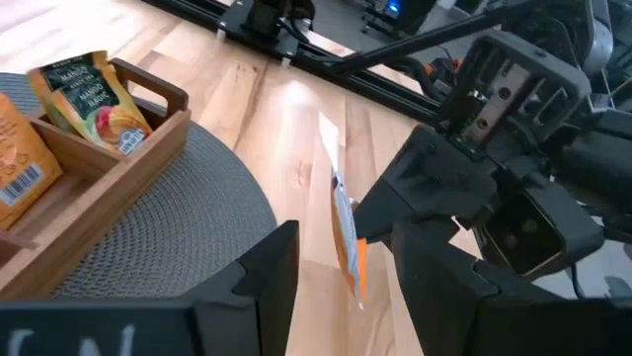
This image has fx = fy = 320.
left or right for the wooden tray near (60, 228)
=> left
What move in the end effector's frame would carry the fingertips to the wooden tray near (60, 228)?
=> left by 15.6 centimetres / down by 3.1 centimetres / forward by 6.1 centimetres
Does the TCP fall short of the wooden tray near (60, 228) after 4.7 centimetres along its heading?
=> yes
